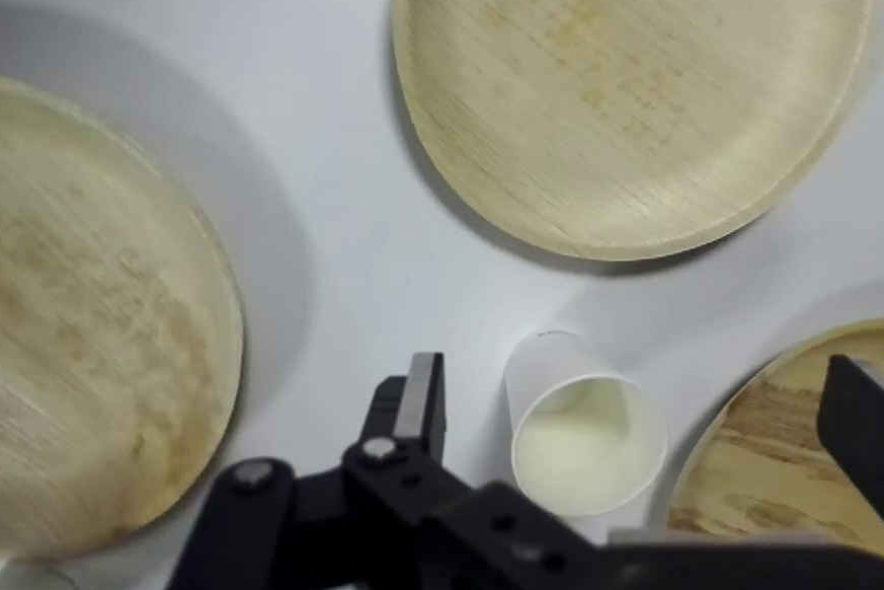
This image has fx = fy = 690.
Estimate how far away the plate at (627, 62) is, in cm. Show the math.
Actual size ≈ 23.3 cm
Opposite edges: (404, 94), (851, 94)
Size in the image = 851 − 404 = 447 px
Depth = focal length × actual size ÷ size in the image = 690 × 23.3 ÷ 447 = 36.0 cm
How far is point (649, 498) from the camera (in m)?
0.459
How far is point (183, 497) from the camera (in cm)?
40.8
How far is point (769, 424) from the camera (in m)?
0.452
